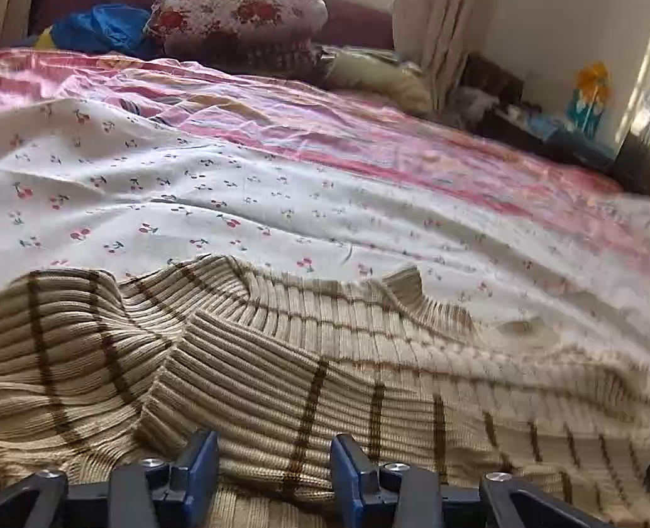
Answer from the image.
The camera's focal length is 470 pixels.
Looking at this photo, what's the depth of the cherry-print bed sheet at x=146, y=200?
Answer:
34.6 centimetres
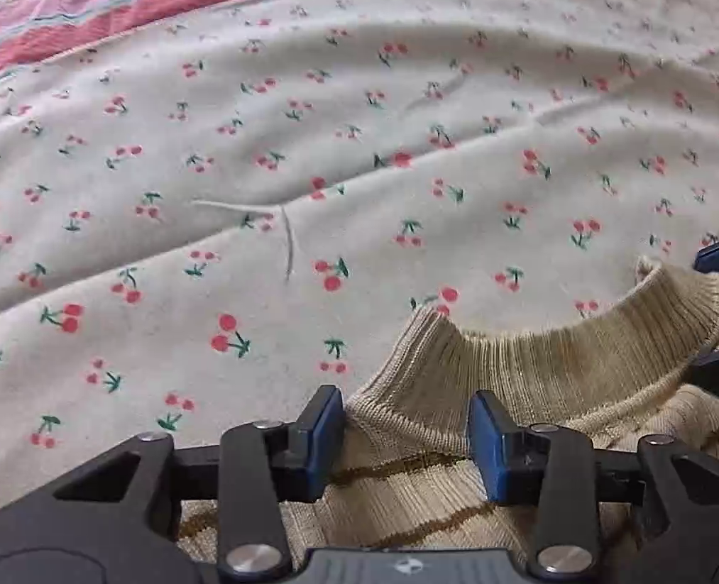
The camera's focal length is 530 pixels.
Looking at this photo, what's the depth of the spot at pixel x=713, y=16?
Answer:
41.3 centimetres
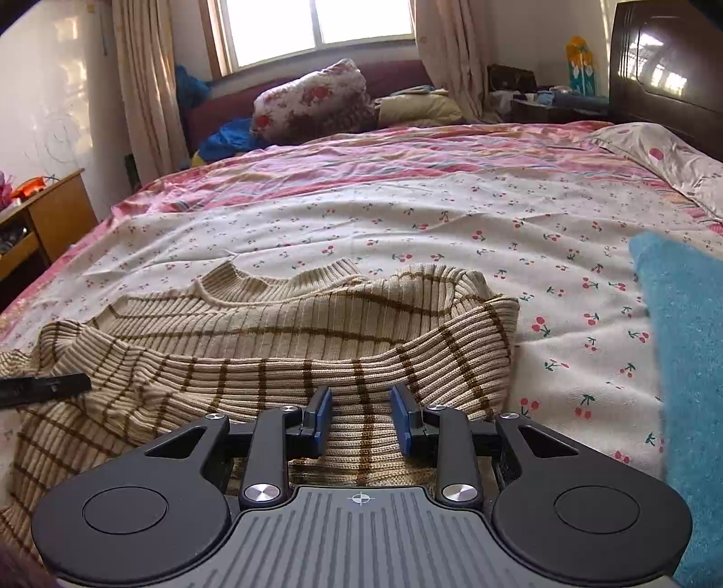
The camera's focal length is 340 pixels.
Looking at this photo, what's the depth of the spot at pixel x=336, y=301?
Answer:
22.7 centimetres
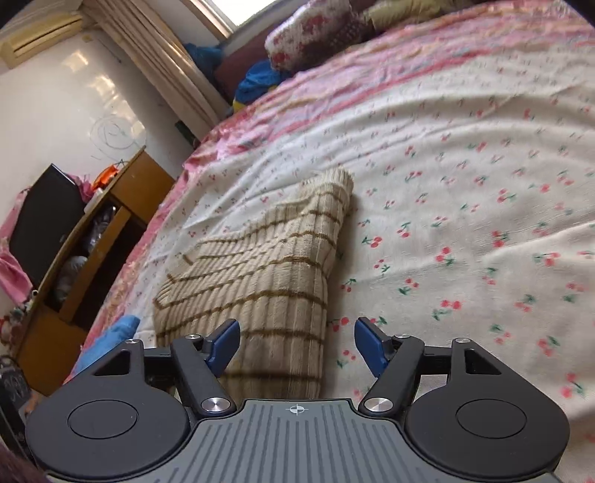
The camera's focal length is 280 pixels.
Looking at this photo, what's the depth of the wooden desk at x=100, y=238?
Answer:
107.8 centimetres
